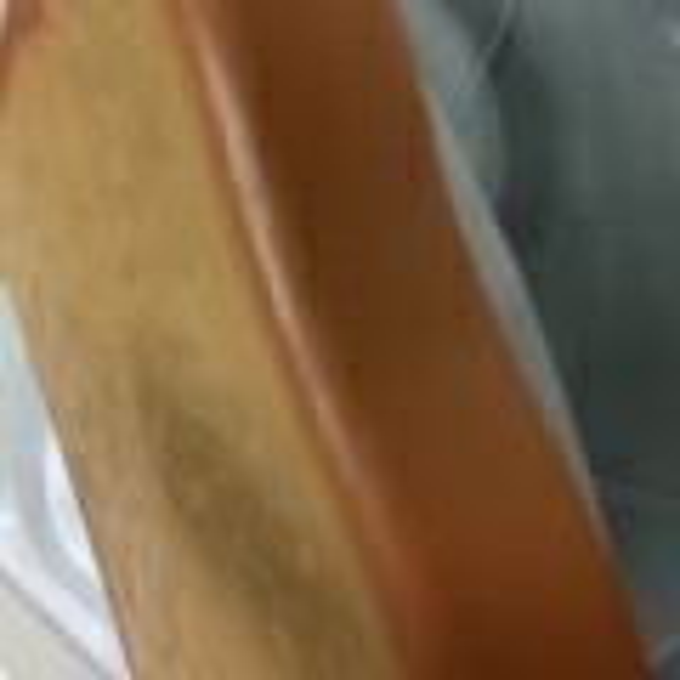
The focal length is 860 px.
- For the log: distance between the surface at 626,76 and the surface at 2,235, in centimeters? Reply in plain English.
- Measured point to point, the surface at 626,76 and the surface at 2,235 are 10.4 cm apart.
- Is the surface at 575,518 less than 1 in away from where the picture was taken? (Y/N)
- N.
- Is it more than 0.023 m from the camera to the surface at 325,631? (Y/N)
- Y.
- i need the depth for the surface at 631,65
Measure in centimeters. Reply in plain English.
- The range from the camera to the surface at 631,65 is 14.9 cm.
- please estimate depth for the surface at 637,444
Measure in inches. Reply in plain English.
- The distance between the lens and the surface at 637,444 is 6.3 in.
